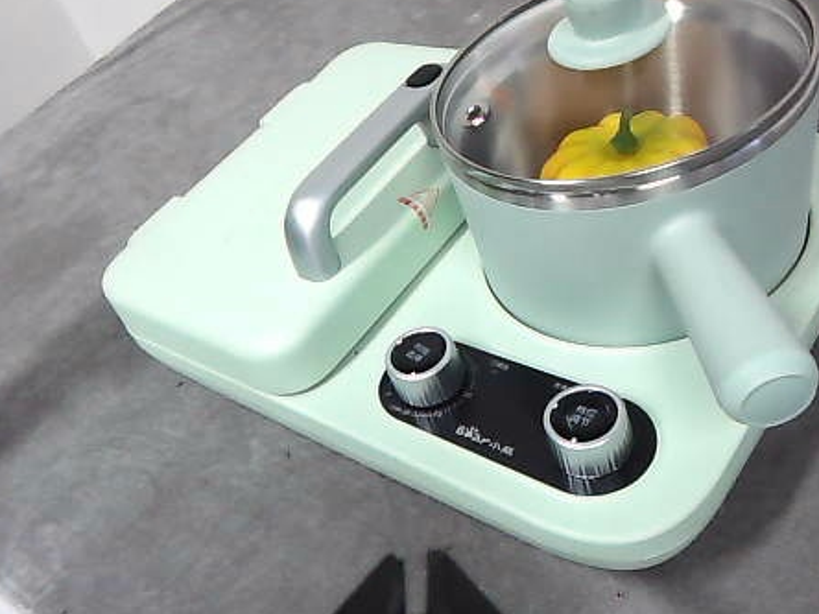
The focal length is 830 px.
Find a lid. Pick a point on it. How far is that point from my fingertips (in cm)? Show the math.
Where the fingertips would meet: pixel (418, 582), depth ≈ 12.3 cm
Lid: pixel (718, 43), depth ≈ 35.9 cm
Ahead = object depth - fingertip depth = 35.9 - 12.3 = 23.6 cm
Right of the fingertips ≈ 13.1 cm
Down from the fingertips ≈ -17.6 cm
Straight-line distance = √(ahead² + right² + down²) = √(23.6² + 13.1² + (-17.6)²) = 32.2 cm
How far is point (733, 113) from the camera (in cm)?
36.0
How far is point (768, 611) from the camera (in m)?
0.331
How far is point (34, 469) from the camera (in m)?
0.512
